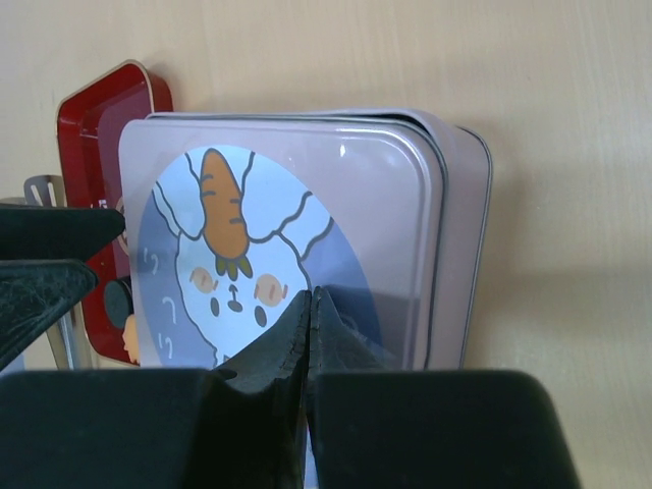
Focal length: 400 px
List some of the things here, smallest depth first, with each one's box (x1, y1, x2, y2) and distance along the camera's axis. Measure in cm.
1. lavender metal tin box: [119, 110, 491, 369], 17.0 cm
2. black round object: [104, 277, 133, 329], 34.6 cm
3. red tray: [57, 60, 172, 363], 36.3 cm

